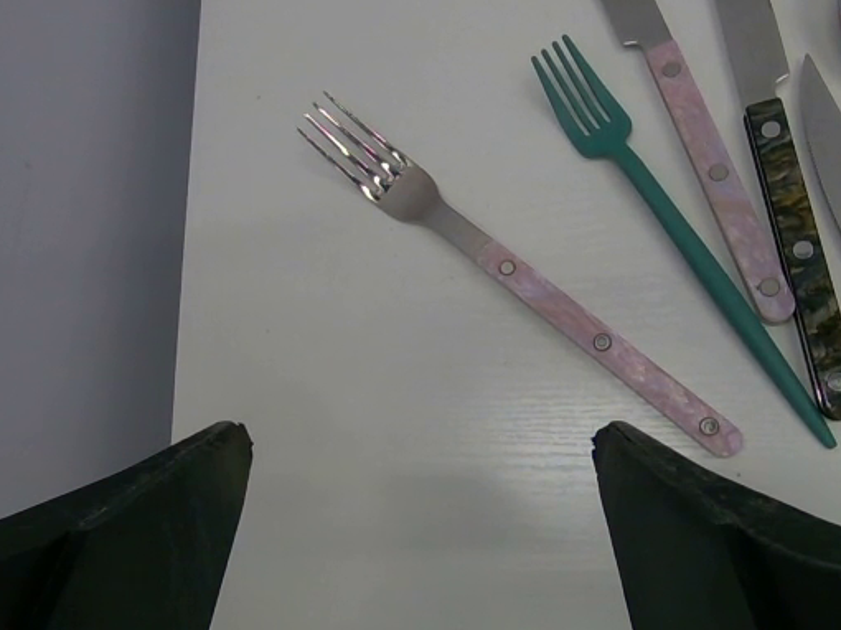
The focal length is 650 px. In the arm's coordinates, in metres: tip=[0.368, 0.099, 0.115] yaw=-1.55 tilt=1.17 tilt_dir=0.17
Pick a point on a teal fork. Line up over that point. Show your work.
Teal fork: at (597, 126)
Spot straight below the gripper: (517, 467)
Error right in the image ≈ 0.040 m
Error up in the image ≈ 0.129 m
Image right, in the arm's axes = (cos(yaw), sin(yaw)) = (cos(-1.55), sin(-1.55)) = (0.021, -1.000)
Image up, in the arm's axes = (-sin(yaw), cos(yaw)) = (1.000, 0.021)
Move = error right × image right + error up × image up = 0.040 × (0.021, -1.000) + 0.129 × (1.000, 0.021) = (0.130, -0.037) m
Target = tip + move = (0.368, 0.099) + (0.130, -0.037) = (0.498, 0.062) m
Distance to move = √(0.130² + (-0.037)²) = 0.135 m
Lined up before the move (within 0.02 m)? 0.135 ≥ 0.02, so no
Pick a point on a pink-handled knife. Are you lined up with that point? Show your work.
Pink-handled knife: at (638, 22)
Spot straight below the gripper: (517, 467)
Error right in the image ≈ 0.059 m
Error up in the image ≈ 0.171 m
Image right, in the arm's axes = (cos(yaw), sin(yaw)) = (cos(-1.55), sin(-1.55)) = (0.021, -1.000)
Image up, in the arm's axes = (-sin(yaw), cos(yaw)) = (1.000, 0.021)
Move = error right × image right + error up × image up = 0.059 × (0.021, -1.000) + 0.171 × (1.000, 0.021) = (0.172, -0.055) m
Target = tip + move = (0.368, 0.099) + (0.172, -0.055) = (0.540, 0.044) m
Distance to move = √(0.172² + (-0.055)²) = 0.181 m
Lined up (within 0.02 m)? 0.181 ≥ 0.02, so no
